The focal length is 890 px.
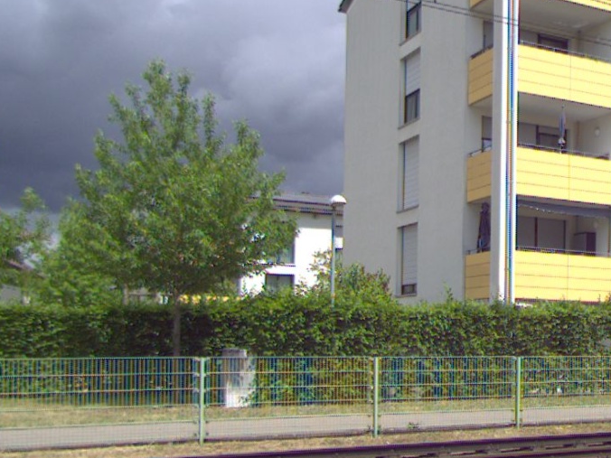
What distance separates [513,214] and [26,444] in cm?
1796

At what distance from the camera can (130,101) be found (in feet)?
60.6

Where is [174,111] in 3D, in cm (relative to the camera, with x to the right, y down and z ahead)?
(-233, -207, 1773)

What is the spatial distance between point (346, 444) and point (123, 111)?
8.58 metres

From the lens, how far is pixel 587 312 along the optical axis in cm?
2047

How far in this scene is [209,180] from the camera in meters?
17.3

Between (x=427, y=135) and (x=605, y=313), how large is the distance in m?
9.07

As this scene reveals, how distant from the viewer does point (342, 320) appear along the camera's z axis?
18709 millimetres

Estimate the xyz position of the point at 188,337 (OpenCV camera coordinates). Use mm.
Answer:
(-2555, 2366, 20837)

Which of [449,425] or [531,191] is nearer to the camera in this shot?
[449,425]

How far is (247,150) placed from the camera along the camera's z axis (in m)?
17.4

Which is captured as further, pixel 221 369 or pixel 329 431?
pixel 221 369

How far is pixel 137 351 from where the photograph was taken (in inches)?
806

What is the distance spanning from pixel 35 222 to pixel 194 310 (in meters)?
3.81

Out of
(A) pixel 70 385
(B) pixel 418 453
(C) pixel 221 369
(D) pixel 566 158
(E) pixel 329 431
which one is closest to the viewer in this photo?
(B) pixel 418 453

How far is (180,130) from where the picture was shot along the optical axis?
18.1 m

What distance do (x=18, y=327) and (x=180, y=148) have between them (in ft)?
17.3

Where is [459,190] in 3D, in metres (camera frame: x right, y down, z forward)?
(4.45, -1.11, 25.65)

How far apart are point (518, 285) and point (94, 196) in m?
11.4

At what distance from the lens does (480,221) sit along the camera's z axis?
24.6 meters

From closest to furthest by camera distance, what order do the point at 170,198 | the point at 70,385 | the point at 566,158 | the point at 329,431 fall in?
the point at 329,431 → the point at 170,198 → the point at 70,385 → the point at 566,158

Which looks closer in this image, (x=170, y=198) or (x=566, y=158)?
(x=170, y=198)

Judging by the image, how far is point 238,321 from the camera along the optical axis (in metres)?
21.1
